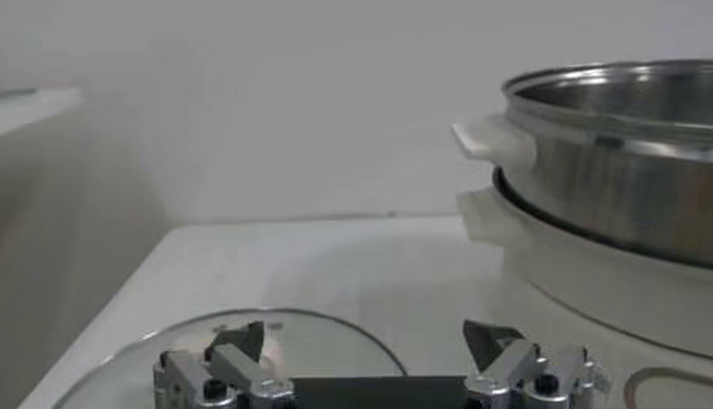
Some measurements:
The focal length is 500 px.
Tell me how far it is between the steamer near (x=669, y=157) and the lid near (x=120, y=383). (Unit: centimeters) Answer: Around 41.9 cm.
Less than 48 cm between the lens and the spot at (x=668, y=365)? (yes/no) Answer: Yes.
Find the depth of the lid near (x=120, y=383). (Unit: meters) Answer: The camera is 0.403 m from the lid near (x=120, y=383).
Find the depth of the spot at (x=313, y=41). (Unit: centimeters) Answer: Depth: 63.6 cm.
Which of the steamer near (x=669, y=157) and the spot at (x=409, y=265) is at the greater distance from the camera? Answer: Probably the spot at (x=409, y=265).
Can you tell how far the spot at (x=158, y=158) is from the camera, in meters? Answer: The camera is 0.691 m from the spot at (x=158, y=158).
